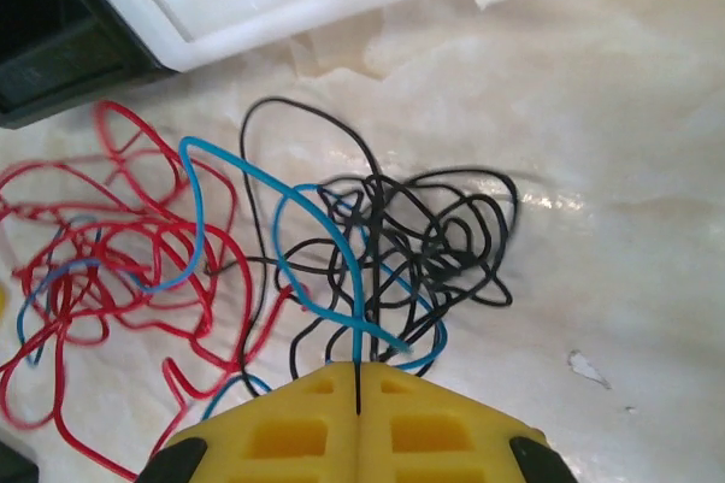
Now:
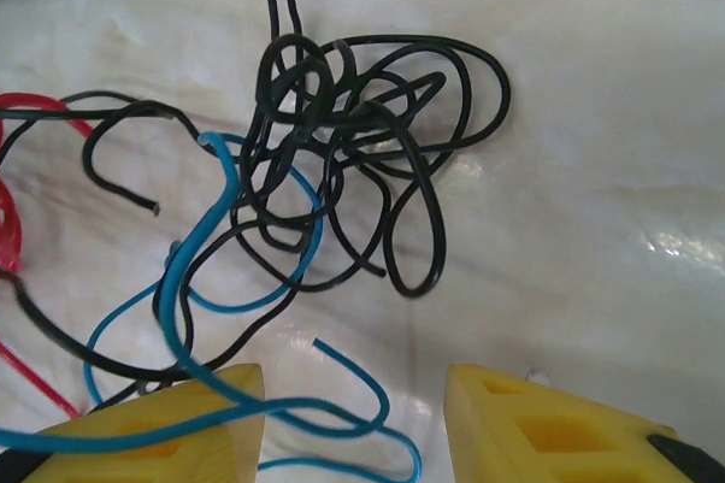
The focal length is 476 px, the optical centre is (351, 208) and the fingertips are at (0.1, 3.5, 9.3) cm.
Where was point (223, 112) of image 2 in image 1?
[312, 176]
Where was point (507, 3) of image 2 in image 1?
[518, 78]
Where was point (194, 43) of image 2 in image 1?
[289, 129]
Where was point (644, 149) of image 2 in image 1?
[635, 173]
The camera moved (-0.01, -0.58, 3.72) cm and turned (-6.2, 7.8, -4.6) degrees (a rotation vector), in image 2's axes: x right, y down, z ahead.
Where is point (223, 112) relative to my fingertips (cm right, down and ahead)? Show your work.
Same point in image 1: (312, 176)
Lens distortion: small
Without the rotation = (312, 176) rotated by (6.2, -7.8, 4.6) degrees = (250, 117)
Disparity in x = 250 - 223 = 27 px
Pixels from centre = 250 - 351 = -101 px
Depth = (focal length * move right - pixels from centre * move ahead) / disparity = (476 * (-0.01) - (-101) * 3.72) / 27 = (-4.76 - (-375.72)) / 27 = 370.96 / 27 = 13.7 cm
Right of the camera = (x - centre x) * depth / focal length = (223 - 351) * 13.7 / 476 = -3.7 cm
Down from the camera = (y - centre y) * depth / focal length = (112 - 208) * 13.7 / 476 = -2.8 cm
From the fingertips = (right, down, depth) - fingertips = (-3.7, -2.8, 13.7) - (0.1, 3.5, 9.3) = (-3.8, -6.3, 4.4) cm
Between the fingers? no
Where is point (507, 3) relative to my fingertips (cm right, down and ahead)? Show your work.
Same point in image 1: (518, 78)
Lens distortion: small
Without the rotation = (518, 78) rotated by (6.2, -7.8, 4.6) degrees = (464, 39)
Disparity in x = 464 - 507 = -43 px
Pixels from centre = 464 - 351 = 113 px
Depth = (focal length * move right - pixels from centre * move ahead) / disparity = (476 * (-0.01) - 113 * 3.72) / (-43) = (-4.76 - 420.36) / (-43) = -425.12 / (-43) = 9.9 cm
Right of the camera = (x - centre x) * depth / focal length = (507 - 351) * 9.9 / 476 = 3.2 cm
Down from the camera = (y - centre y) * depth / focal length = (3 - 208) * 9.9 / 476 = -4.3 cm
From the fingertips = (right, down, depth) - fingertips = (3.2, -4.3, 9.9) - (0.1, 3.5, 9.3) = (3.1, -7.8, 0.6) cm
Between the fingers? no
